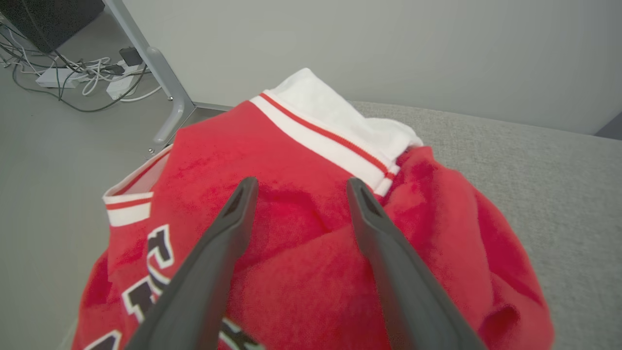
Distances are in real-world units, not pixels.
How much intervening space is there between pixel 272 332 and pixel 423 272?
0.156ft

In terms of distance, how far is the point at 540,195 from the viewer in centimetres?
14.4

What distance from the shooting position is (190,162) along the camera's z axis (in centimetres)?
13.2

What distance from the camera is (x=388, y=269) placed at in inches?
2.61

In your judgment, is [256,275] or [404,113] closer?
[256,275]

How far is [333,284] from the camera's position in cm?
8.1

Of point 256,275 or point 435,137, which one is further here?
point 435,137

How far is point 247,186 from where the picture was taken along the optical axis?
0.09 meters

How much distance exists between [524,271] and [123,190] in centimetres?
20.3

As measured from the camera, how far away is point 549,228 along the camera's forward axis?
0.13 m

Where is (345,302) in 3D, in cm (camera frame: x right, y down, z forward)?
(1.2, 4.5, 7.9)

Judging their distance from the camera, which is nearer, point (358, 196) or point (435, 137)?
point (358, 196)

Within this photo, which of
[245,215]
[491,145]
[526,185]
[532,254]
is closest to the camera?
[245,215]

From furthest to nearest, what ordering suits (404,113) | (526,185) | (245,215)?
1. (404,113)
2. (526,185)
3. (245,215)

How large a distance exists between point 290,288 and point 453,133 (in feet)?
0.57

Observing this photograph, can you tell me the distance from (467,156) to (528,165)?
0.132 feet

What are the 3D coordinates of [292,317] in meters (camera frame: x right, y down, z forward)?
(-0.006, 0.047, 0.074)

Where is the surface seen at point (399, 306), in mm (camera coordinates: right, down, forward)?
(22, 35, 59)

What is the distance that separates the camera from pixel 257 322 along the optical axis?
0.235 feet

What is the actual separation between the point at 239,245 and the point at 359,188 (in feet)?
0.16

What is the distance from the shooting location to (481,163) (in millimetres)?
164

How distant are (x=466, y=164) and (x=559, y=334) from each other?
0.10 m

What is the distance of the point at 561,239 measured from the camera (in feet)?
0.41
